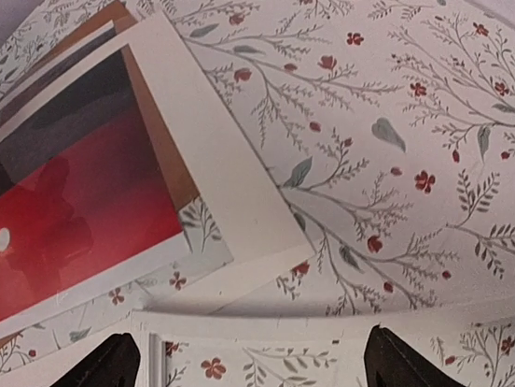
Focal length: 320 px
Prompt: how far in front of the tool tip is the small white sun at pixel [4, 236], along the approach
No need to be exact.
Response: Approximately 16cm.

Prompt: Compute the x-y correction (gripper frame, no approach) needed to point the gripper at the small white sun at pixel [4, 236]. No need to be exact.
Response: 25cm left; 7cm down.

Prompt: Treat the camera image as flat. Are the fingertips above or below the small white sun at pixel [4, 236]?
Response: Below.

